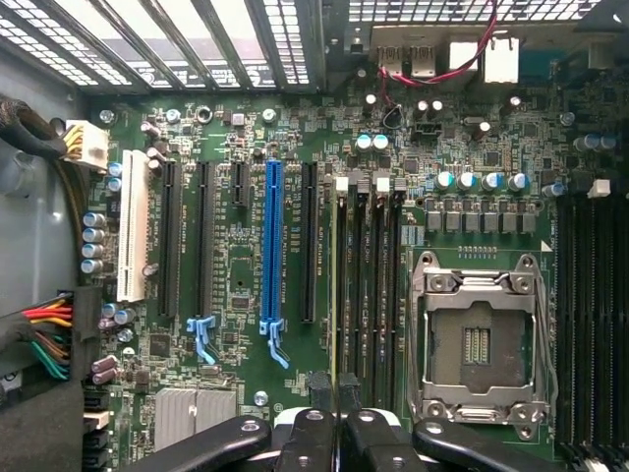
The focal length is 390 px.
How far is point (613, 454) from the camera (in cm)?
20.4
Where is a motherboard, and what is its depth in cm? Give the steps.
Pixel: (361, 231)
Edges: (90, 276), (556, 268)
Apparent span = sqrt((556 - 90)^2 + (276 - 268)^2) = 466 px
Actual span: about 27.4 cm
Distance = focal length * actual span / apparent span = 390 * 27.4 / 466 = 22.9 cm
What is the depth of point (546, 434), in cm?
21.4
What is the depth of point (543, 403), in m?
0.21
